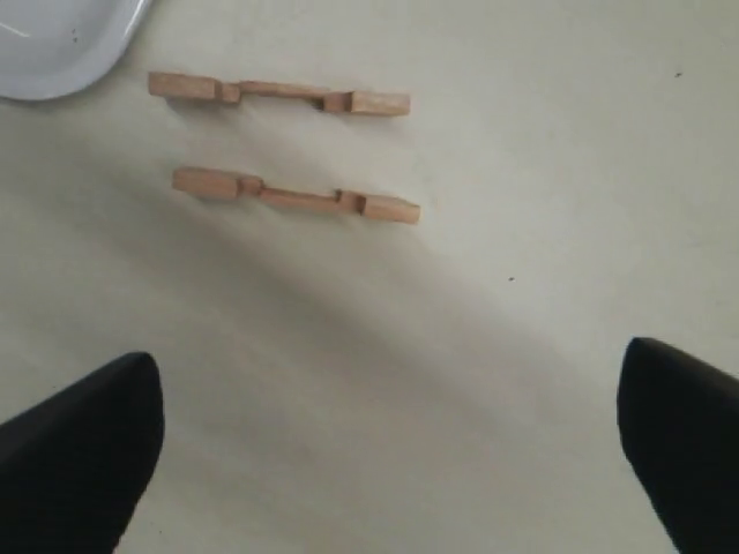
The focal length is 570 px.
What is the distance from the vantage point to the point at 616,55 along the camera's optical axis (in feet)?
0.687

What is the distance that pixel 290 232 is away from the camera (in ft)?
0.647

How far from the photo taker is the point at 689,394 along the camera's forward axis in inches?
3.79

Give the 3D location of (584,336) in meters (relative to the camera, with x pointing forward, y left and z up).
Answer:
(0.228, -0.086, -0.033)

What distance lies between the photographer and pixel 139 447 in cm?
11.1

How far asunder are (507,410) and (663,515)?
0.121 meters

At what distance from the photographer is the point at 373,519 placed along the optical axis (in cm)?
22.6

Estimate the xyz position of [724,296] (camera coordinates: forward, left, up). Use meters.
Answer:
(0.237, -0.147, -0.017)

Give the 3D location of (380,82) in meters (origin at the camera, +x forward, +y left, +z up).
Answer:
(0.194, -0.004, 0.058)

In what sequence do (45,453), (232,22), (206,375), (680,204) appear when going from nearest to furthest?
(45,453) < (232,22) < (206,375) < (680,204)

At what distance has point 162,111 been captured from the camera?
18.2 cm

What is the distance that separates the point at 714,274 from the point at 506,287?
0.295 ft

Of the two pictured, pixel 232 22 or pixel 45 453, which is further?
pixel 232 22

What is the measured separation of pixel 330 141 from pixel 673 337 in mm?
162

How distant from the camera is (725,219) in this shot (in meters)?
0.231

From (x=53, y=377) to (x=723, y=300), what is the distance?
0.257m

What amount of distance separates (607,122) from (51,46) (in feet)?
0.617

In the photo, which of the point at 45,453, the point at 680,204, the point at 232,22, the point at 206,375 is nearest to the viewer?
the point at 45,453

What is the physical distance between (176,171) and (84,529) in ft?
0.374

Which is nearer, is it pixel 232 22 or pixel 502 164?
pixel 232 22

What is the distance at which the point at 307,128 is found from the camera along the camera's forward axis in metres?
0.192

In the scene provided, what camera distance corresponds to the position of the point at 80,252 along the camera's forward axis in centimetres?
18.6
